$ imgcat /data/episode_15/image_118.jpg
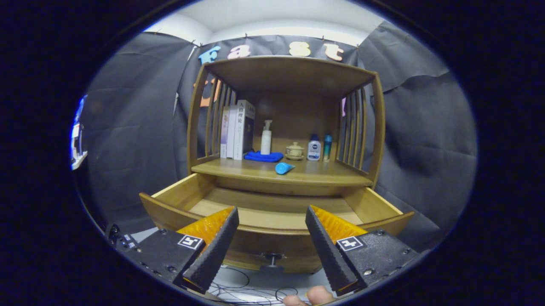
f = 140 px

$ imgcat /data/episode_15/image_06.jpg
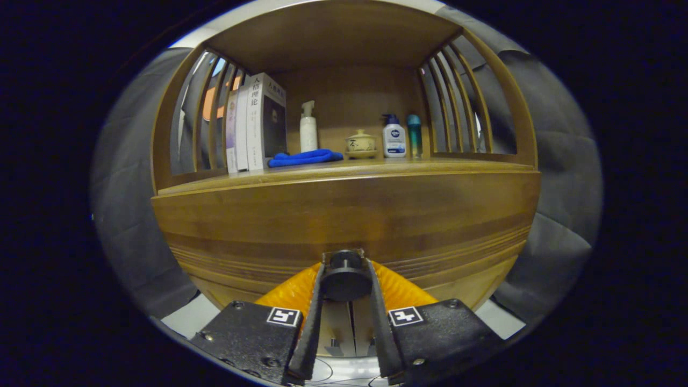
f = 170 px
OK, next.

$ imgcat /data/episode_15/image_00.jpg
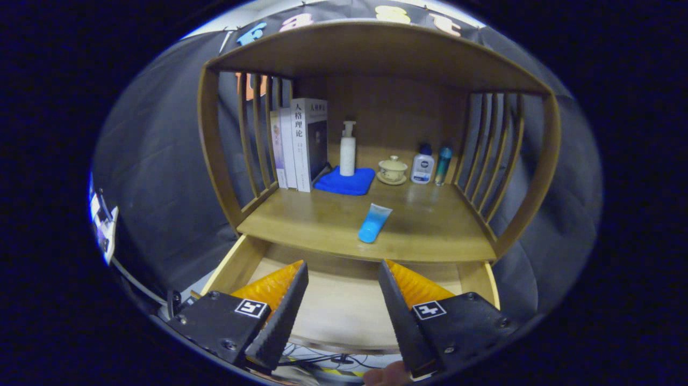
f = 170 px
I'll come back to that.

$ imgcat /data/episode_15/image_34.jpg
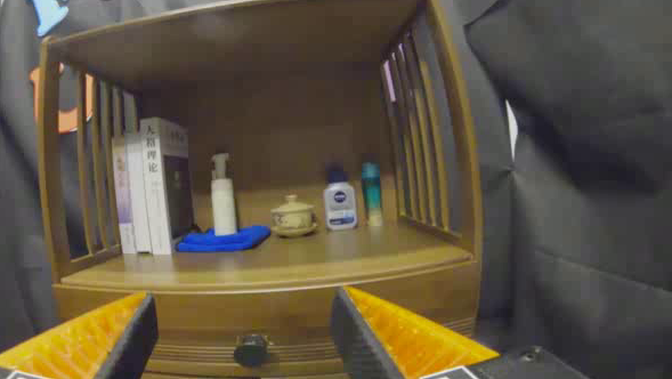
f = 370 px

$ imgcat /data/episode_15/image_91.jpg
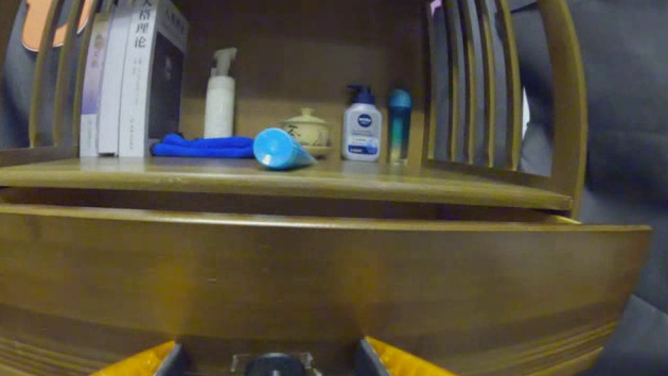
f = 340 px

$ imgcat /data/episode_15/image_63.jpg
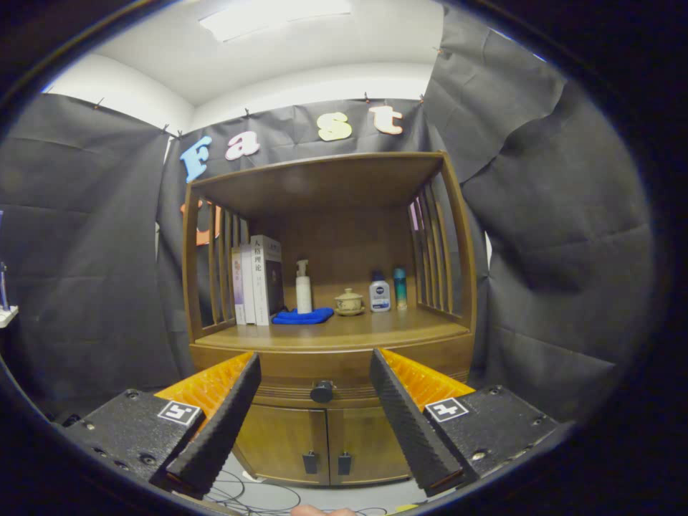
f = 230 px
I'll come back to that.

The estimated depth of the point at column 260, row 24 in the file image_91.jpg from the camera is 51.4 centimetres.
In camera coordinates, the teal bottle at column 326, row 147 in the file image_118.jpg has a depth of 62.5 centimetres.
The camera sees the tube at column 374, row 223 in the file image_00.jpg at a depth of 28.8 centimetres.
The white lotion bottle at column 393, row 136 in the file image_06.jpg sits 41.2 centimetres from the camera.
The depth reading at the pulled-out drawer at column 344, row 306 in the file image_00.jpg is 27.2 centimetres.
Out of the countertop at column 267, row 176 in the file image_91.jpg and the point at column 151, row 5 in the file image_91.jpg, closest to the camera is the countertop at column 267, row 176 in the file image_91.jpg.
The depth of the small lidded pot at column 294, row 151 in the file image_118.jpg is 57.9 centimetres.
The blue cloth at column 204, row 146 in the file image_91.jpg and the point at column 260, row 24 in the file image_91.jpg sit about 29.2 centimetres from each other.
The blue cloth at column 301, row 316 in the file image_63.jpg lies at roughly 56.9 centimetres from the camera.
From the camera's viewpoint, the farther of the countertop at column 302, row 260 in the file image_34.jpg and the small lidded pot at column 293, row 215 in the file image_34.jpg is the small lidded pot.
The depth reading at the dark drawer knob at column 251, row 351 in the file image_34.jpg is 34.9 centimetres.
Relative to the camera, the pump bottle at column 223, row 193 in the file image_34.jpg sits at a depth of 68.8 centimetres.
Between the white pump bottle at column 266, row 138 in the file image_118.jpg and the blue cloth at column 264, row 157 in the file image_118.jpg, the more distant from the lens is the white pump bottle.
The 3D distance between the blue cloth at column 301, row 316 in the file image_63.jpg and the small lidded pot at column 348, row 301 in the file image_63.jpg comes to 13.8 centimetres.
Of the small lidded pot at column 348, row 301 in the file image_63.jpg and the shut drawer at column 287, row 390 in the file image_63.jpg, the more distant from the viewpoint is the small lidded pot.
